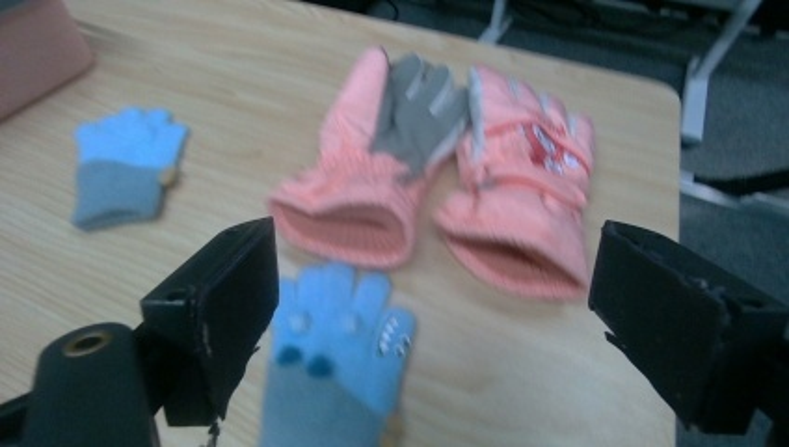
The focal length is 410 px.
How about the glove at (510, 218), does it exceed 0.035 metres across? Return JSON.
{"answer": true}
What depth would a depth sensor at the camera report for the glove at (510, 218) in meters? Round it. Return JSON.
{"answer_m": 0.23}
